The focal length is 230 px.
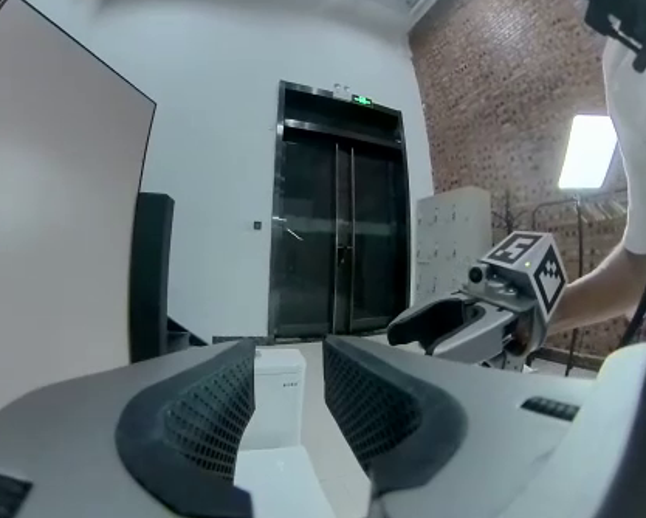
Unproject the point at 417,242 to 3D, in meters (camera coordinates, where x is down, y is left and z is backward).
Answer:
(-0.207, -1.326, -3.224)

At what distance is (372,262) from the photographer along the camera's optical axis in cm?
323.9

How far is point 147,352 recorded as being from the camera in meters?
0.934

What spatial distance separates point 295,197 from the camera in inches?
108.74

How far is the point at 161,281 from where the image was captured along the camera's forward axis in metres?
0.973

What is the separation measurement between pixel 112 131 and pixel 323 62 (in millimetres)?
3168

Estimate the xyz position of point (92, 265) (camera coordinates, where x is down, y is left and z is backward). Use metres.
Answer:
(0.062, 0.917, -0.682)

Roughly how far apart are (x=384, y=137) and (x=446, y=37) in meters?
2.066

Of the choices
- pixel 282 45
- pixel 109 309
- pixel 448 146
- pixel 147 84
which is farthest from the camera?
pixel 448 146

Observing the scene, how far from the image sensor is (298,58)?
8.288 feet

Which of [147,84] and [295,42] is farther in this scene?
[295,42]

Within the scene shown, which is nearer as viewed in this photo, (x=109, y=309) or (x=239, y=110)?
(x=109, y=309)

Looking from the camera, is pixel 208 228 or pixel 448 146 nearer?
pixel 208 228

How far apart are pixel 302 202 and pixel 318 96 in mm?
1449

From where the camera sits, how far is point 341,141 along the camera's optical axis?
9.617 ft

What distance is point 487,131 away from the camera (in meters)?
2.462

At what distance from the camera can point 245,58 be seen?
225.5 cm

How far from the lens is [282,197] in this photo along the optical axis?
262.9 centimetres

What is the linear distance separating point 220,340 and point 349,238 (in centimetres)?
198.8

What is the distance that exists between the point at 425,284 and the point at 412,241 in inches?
24.33

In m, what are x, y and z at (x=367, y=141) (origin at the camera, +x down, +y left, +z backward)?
(-1.578, -0.649, -2.955)

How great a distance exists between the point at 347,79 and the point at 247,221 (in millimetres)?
2533

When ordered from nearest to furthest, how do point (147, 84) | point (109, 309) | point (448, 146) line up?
point (109, 309), point (147, 84), point (448, 146)
